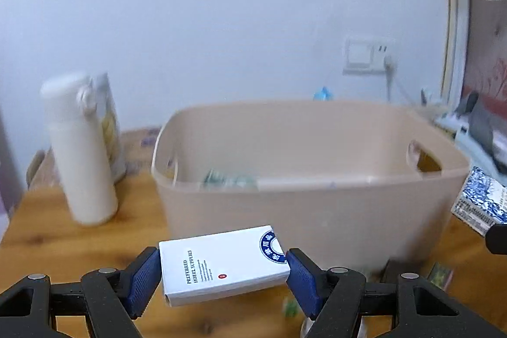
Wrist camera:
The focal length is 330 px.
Input: Would a negative result for the width of the white box @ <214, 266> minus the width of the white flask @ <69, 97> indicate a calculation mistake?
Output: no
Input: Which half of the photo should I crop off to remove the white flask, right or left?
Output: left
Input: If a claw at its widest opening fit the white flask with no room to spare, could it pick up the white box @ <214, 266>?
Output: yes
Input: Suppose the planner mirrors the frame horizontally. Which side, right or left, holds the beige plastic bin @ <342, 191>?
Output: left
Input: After the wrist spins the camera 180 degrees about its viewing axis, where does the white flask appear, right or left?
Output: right
